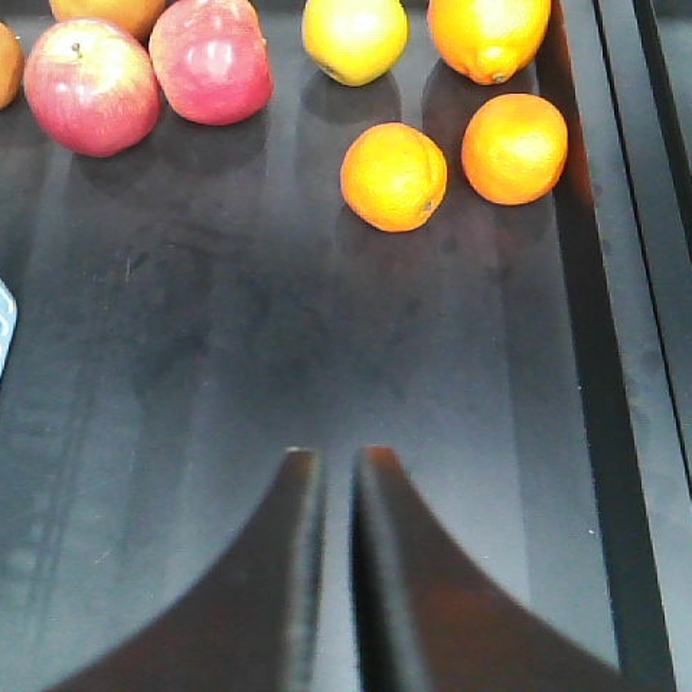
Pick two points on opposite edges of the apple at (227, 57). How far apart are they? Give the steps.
Real size ≈ 8.3 cm
Edges: (155, 70), (267, 50)
Apparent size = sqrt((267 - 155)^2 + (70 - 50)^2) = 114 px
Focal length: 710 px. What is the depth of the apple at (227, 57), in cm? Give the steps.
Depth = focal length * real size / apparent size = 710 * 8.3 / 114 = 51.7 cm
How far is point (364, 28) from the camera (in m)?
0.533
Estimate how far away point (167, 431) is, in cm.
46.6
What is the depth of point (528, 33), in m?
0.537
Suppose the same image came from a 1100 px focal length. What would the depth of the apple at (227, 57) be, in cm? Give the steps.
Depth = focal length * real size / apparent size = 1100 * 8.3 / 114 = 80.1 cm
